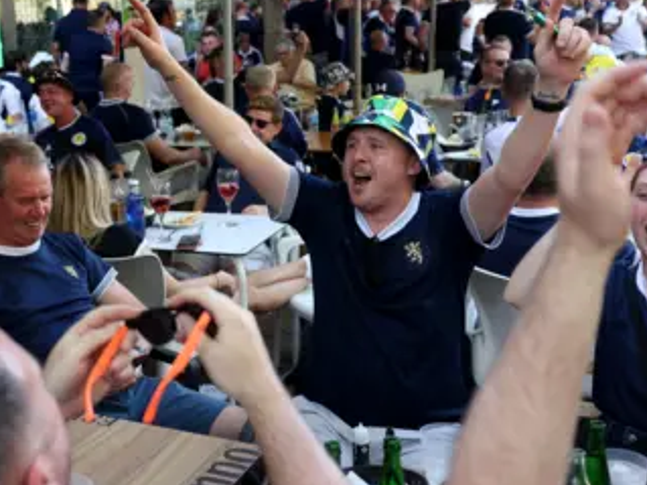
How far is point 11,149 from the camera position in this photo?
11.6 ft

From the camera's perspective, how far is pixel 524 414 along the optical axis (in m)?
1.08

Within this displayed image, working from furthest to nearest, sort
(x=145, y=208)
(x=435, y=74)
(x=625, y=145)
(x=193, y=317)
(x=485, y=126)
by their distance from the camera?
(x=435, y=74) → (x=485, y=126) → (x=145, y=208) → (x=193, y=317) → (x=625, y=145)

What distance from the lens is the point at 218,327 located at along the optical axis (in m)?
1.40

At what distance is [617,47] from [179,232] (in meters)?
11.6

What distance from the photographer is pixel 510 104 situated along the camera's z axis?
6.72 meters

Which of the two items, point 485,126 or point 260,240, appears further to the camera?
point 485,126

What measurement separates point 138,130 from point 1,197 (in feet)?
13.8

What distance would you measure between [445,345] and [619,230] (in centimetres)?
212

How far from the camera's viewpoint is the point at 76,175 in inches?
164

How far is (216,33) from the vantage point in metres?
12.0

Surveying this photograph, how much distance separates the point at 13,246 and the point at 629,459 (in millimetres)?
2154

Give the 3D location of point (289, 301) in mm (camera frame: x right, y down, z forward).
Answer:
(-159, 266, 4601)

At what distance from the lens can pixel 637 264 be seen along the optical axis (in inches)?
122

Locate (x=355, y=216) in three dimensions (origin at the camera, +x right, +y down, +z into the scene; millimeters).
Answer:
(102, -86, 3308)

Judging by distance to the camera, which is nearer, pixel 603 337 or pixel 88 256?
pixel 603 337

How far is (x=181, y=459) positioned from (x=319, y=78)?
10465 millimetres

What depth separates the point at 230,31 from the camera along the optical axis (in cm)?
703

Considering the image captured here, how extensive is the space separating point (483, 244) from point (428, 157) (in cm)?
35

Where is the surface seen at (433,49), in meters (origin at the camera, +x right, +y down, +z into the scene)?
(1.58, -2.82, 14.97)

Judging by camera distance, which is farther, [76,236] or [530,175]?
[76,236]

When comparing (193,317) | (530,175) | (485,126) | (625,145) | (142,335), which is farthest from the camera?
(485,126)

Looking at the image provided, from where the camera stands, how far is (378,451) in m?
2.90
